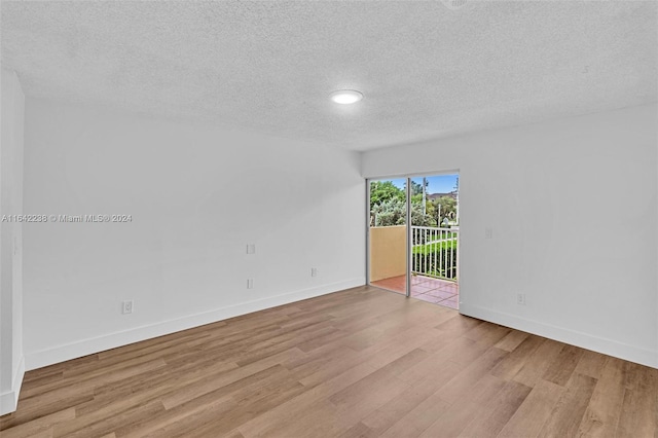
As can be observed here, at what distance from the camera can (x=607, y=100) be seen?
2789mm

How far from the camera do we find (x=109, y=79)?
7.95 ft

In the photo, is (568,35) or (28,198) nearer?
(568,35)

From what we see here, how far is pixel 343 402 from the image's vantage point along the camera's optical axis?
2281 millimetres

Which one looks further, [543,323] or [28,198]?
[543,323]

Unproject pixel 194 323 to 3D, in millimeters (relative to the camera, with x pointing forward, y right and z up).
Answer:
(3727, -1592, -1238)

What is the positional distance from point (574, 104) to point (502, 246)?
167 centimetres

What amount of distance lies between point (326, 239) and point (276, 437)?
3.35m

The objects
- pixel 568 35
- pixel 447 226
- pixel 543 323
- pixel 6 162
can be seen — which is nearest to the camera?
pixel 568 35

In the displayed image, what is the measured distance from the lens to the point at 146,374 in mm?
2676

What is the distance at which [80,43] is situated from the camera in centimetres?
190

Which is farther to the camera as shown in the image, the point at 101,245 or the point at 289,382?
the point at 101,245

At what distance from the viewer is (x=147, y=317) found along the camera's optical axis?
11.2 ft

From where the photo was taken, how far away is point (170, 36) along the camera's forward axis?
71.1 inches

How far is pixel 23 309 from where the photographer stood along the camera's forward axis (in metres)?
2.75

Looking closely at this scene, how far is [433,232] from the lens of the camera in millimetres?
5309

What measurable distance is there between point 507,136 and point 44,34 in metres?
4.24

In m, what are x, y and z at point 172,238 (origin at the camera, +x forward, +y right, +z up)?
(3.57, -1.78, -0.22)

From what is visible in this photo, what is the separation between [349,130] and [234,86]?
1731 mm

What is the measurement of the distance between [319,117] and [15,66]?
2413 mm

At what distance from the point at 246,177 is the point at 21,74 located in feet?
7.39

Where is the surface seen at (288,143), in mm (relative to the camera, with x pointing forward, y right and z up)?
(4574, -591, 1101)

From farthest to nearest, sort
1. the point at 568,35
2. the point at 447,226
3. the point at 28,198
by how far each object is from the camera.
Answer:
the point at 447,226 → the point at 28,198 → the point at 568,35
